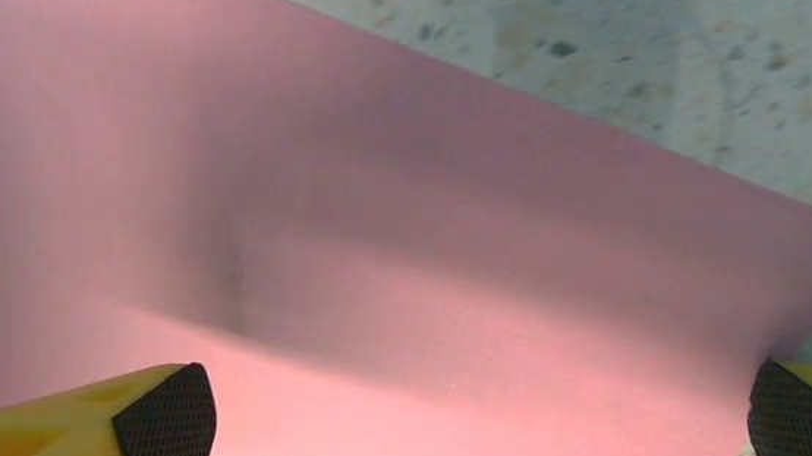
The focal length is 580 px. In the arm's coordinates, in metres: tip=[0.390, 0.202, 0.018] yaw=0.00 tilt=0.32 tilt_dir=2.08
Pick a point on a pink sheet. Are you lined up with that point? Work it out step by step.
Pink sheet: pixel (463, 304)
Spot straight below the gripper: (486, 368)
Gap right in the picture ≈ -0.004 m
Gap up in the picture ≈ 0.012 m
Picture right, in the arm's axes = (cos(yaw), sin(yaw)) = (cos(0.00), sin(0.00)) = (1.000, 0.000)
Picture up, in the arm's axes = (-sin(yaw), cos(yaw)) = (0.000, 1.000)
Move = gap right × picture right + gap up × picture up = -0.004 × (1.000, 0.000) + 0.012 × (0.000, 1.000) = (-0.004, 0.012) m
Goal = tip + move = (0.390, 0.202) + (-0.004, 0.012) = (0.386, 0.214) m
Distance to move = √((-0.004)² + 0.012²) = 0.013 m
Lined up (within 0.02 m)? 0.013 < 0.02, so yes
